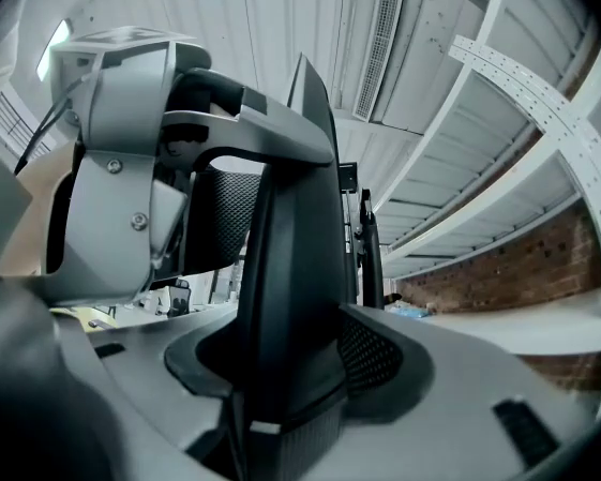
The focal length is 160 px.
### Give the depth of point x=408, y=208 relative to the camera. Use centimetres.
I'd say 115 cm.

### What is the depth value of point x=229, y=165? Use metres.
I'd estimate 2.16 m.

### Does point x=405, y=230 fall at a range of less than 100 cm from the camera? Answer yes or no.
no

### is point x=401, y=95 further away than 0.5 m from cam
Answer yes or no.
yes

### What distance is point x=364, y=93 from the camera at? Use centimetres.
97 cm or so.

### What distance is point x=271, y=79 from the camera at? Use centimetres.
Depth: 106 cm.

